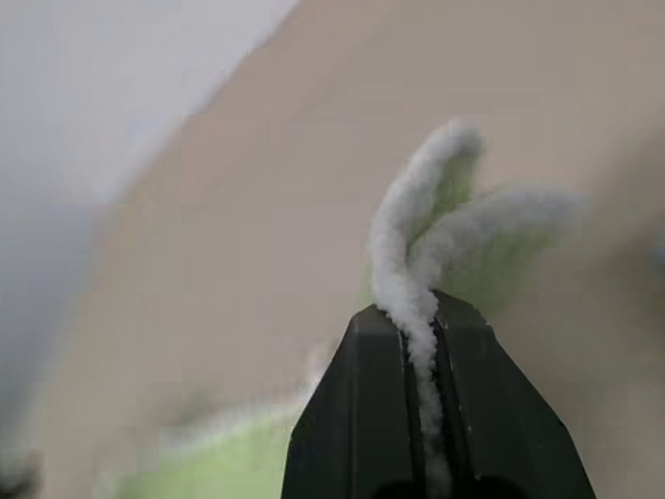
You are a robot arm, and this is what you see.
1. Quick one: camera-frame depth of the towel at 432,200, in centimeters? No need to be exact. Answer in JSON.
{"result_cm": 10}
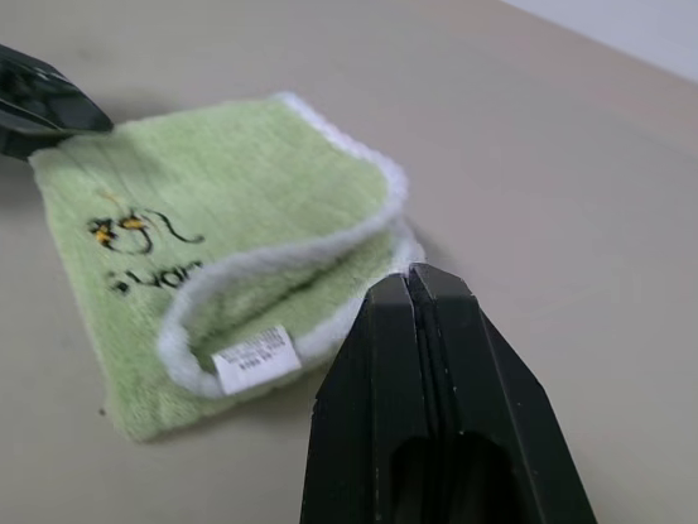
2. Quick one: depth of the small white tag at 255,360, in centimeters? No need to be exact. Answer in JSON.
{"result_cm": 16}
